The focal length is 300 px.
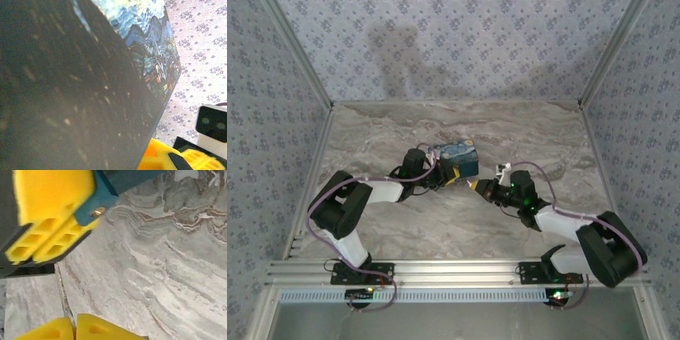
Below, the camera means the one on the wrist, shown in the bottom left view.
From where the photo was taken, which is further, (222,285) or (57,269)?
(57,269)

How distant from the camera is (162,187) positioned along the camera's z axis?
0.229m

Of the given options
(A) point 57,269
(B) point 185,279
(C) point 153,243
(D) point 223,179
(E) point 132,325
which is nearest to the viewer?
(D) point 223,179

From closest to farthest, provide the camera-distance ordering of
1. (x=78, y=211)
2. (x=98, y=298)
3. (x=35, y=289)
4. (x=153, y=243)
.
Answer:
1. (x=78, y=211)
2. (x=153, y=243)
3. (x=98, y=298)
4. (x=35, y=289)

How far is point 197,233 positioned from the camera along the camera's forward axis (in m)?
0.201

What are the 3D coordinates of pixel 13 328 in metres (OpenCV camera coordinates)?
(-0.200, 0.146, 0.595)

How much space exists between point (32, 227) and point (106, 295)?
0.170m

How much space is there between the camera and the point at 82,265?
0.339 meters

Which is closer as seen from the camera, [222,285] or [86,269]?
[222,285]

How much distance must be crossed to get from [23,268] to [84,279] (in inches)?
5.98

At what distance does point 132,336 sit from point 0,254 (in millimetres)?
91

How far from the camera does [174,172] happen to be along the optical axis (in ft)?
0.714

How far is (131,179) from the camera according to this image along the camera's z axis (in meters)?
0.174

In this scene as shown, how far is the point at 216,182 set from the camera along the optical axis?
7.37 inches

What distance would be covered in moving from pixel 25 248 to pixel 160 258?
0.110m

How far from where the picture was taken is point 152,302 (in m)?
0.240

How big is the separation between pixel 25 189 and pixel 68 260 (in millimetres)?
245

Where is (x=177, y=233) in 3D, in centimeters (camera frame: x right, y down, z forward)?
(4.4, -1.6, 21.6)

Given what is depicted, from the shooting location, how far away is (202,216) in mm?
197

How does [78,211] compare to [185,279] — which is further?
[185,279]

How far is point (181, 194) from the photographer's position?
0.211m

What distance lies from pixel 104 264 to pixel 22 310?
1.003 feet

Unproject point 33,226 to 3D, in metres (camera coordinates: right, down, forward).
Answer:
(-0.037, -0.013, 0.137)
